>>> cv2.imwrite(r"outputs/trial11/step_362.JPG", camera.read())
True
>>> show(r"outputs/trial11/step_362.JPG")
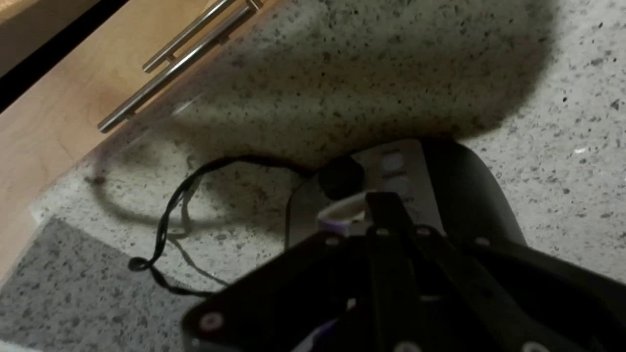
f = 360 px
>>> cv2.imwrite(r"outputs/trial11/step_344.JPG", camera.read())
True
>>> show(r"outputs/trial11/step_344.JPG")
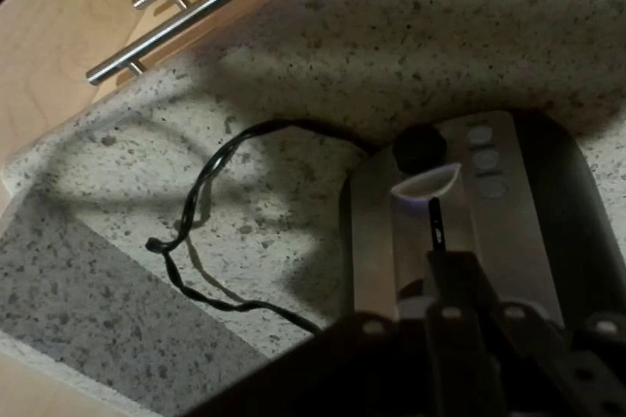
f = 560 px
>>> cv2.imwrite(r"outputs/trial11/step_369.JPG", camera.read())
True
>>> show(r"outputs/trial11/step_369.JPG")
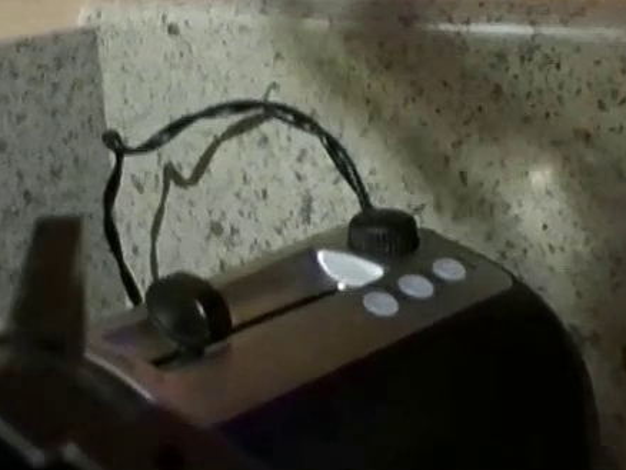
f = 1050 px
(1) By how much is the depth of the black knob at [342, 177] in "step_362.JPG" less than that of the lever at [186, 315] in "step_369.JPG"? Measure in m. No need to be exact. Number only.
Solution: 0.14
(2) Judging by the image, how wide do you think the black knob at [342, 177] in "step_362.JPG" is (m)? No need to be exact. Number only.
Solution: 0.03
